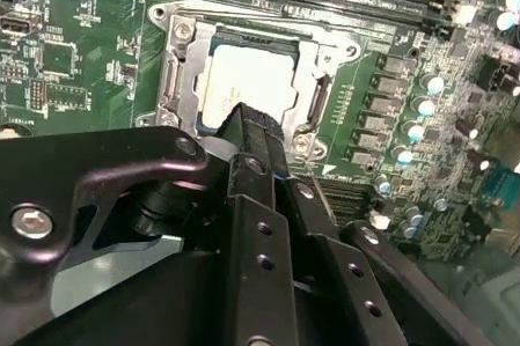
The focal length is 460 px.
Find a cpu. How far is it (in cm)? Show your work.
Position in the image: (247, 80)
Endpoints: (197, 87), (291, 80)
Span in pixels = sqrt((291 - 197)^2 + (87 - 80)^2) = 94 px
Real span: about 4.6 cm
Distance = focal length * real span / span in pixels = 460 * 4.6 / 94 = 22.5 cm
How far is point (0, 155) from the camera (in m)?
0.081
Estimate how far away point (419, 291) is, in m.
0.108
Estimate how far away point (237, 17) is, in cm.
21.4
